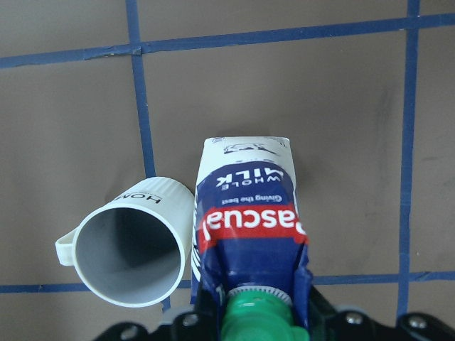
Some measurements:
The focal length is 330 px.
- Distance from the jaw tips to the cup seen at (x=129, y=249) along the approach axis? Use centimeters.
= 14.9
- Which side of the fingers is the cup seen at (x=129, y=249) on, and how far over? Use centimeters.
= left: 10.7
